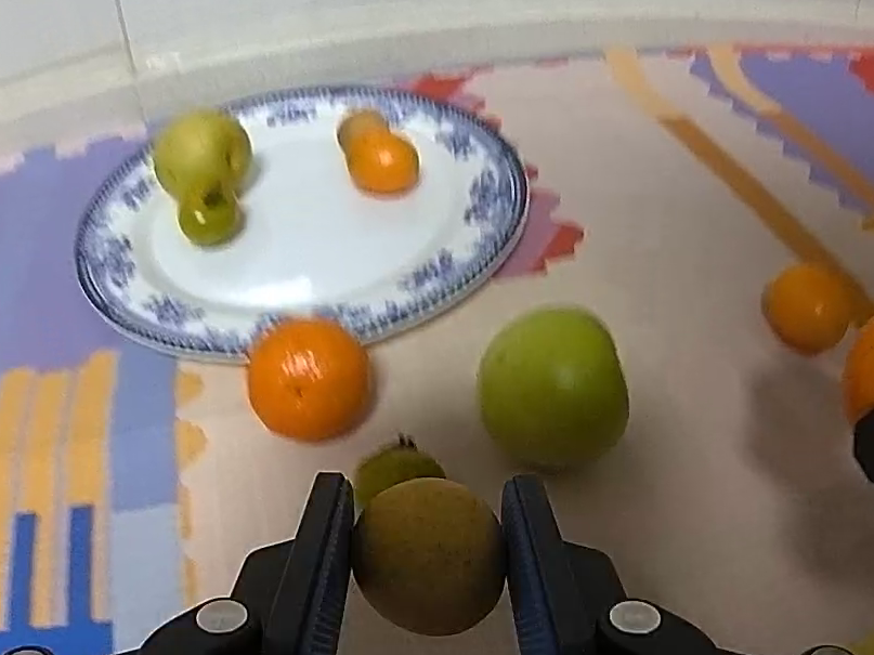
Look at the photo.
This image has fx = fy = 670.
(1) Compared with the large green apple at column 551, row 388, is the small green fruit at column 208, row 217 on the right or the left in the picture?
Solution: Left
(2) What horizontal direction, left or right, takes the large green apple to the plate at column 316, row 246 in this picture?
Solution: Left
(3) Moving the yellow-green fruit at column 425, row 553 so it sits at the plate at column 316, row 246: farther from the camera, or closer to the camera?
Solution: Farther
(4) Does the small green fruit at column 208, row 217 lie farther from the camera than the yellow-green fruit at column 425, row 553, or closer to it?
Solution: Farther
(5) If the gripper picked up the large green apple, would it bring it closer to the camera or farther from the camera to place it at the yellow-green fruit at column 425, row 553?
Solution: Closer
